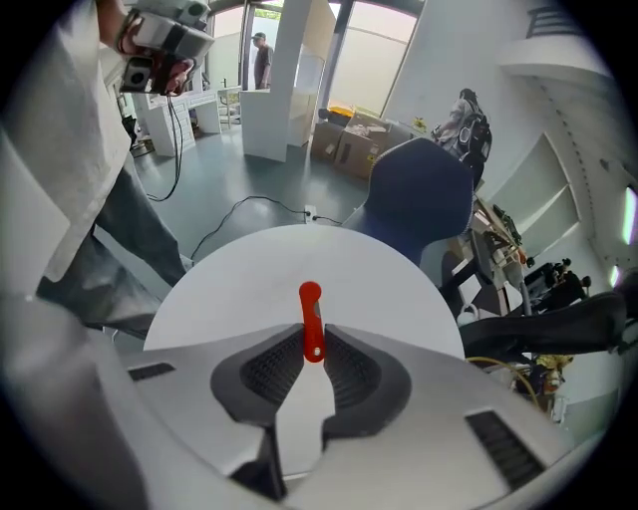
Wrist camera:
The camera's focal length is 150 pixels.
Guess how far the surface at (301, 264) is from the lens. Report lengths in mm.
226 mm

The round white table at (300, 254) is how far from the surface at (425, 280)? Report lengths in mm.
248 mm

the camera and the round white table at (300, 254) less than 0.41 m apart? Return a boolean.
true

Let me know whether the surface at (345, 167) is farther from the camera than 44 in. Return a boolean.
true

